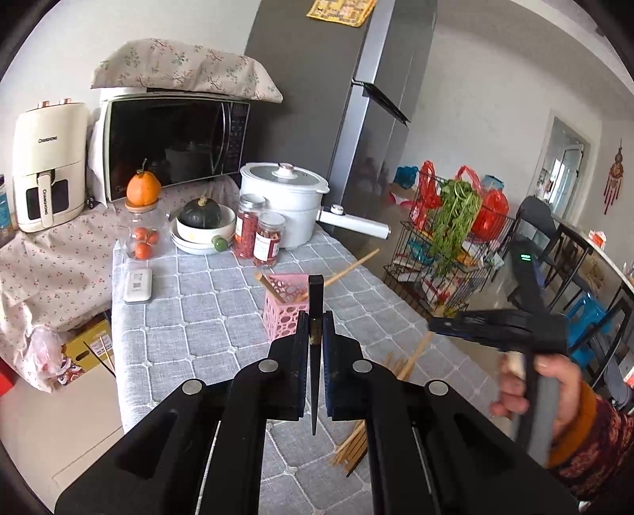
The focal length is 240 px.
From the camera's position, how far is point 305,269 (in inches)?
23.29

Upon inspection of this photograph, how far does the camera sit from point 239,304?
445 millimetres

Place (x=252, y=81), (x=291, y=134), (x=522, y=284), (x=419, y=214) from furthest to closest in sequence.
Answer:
(x=291, y=134) > (x=419, y=214) > (x=252, y=81) > (x=522, y=284)

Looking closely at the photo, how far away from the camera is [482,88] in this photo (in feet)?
5.82

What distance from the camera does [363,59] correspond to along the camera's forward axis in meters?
0.58

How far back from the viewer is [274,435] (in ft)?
0.83

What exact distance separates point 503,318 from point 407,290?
67.4cm

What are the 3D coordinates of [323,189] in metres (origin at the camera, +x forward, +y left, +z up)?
(0.582, -0.018, 0.171)

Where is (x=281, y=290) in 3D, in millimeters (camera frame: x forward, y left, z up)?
(392, 57, -51)

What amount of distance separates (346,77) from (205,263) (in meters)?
0.71

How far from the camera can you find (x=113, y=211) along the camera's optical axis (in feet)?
1.49

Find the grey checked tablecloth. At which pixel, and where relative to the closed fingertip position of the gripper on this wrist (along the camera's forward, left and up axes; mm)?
(190,329), offset (232, 213, -85)

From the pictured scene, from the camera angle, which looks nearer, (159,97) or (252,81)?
(159,97)

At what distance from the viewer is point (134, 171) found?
0.44 meters

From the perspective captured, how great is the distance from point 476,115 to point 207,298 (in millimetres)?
3071

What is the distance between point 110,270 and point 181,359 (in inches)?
16.77

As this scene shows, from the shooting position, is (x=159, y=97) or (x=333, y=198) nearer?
(x=159, y=97)

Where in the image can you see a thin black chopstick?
[315, 357]

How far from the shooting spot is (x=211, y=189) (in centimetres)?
73.0
